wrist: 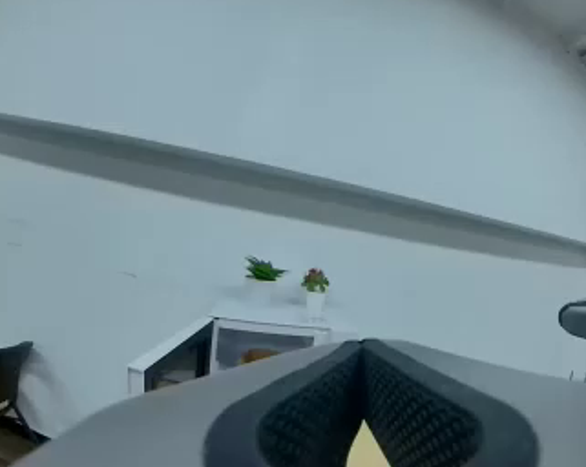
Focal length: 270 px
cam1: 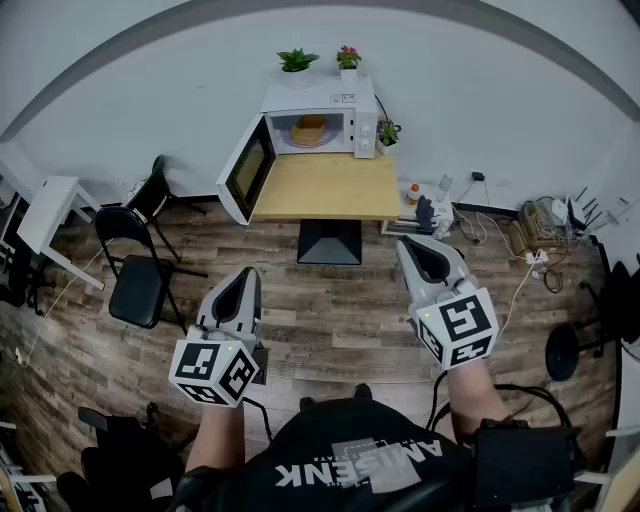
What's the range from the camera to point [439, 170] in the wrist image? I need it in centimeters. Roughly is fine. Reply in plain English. From where the picture was taken, point [439, 170] in the wrist image is about 103 cm away.
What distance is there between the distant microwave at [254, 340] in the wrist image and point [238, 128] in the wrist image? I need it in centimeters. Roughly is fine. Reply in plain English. The actual distance between the distant microwave at [254, 340] in the wrist image and point [238, 128] in the wrist image is close to 78 cm.
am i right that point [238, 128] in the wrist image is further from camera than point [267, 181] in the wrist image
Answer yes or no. No.
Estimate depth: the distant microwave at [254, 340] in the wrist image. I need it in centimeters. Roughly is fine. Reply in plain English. The camera's distance to the distant microwave at [254, 340] in the wrist image comes out to 103 cm.
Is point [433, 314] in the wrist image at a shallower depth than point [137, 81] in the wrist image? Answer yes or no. No.
